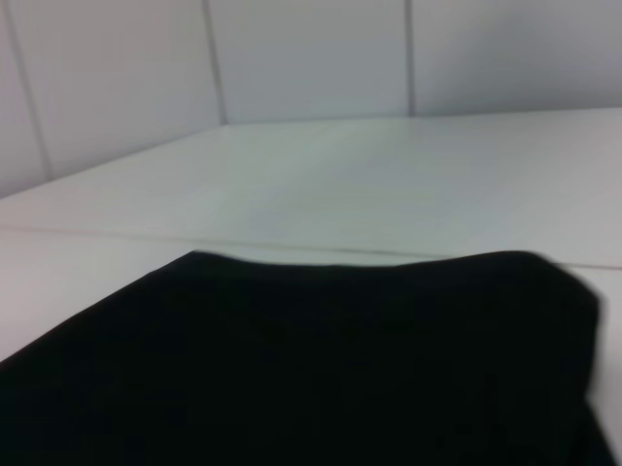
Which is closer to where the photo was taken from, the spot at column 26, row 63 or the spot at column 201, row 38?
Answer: The spot at column 26, row 63.
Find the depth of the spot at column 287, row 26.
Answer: About 105.3 cm.
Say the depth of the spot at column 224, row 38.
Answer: About 112.6 cm.
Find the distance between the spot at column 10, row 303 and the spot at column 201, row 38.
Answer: About 82.7 cm.
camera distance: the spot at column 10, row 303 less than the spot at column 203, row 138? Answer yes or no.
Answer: Yes.
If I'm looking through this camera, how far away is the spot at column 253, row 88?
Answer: About 113.9 cm.
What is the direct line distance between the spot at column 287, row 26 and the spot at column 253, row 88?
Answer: About 14.2 cm.
